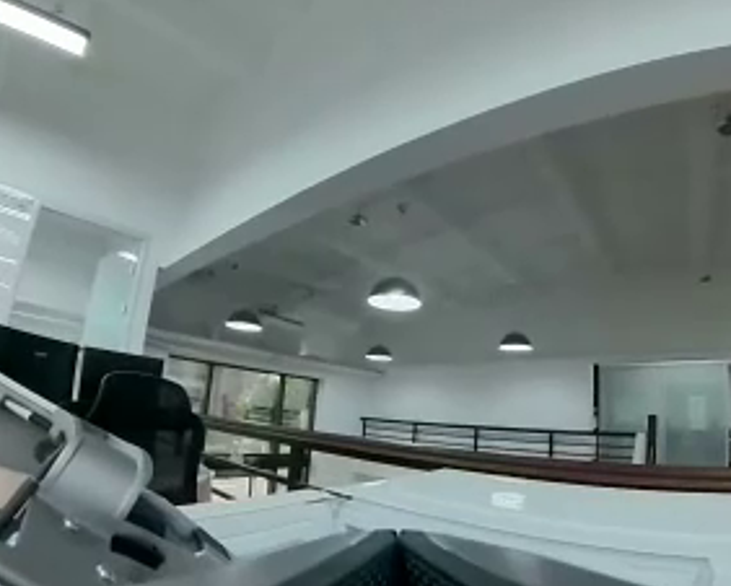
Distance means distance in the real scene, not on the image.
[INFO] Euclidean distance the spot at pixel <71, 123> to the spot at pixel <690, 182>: 551 cm.
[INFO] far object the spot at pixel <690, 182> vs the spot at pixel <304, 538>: The spot at pixel <690, 182>.
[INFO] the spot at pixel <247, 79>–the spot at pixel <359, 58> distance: 154 cm.
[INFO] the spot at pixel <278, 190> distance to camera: 219 cm.
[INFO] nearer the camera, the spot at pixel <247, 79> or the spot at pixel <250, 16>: The spot at pixel <250, 16>.
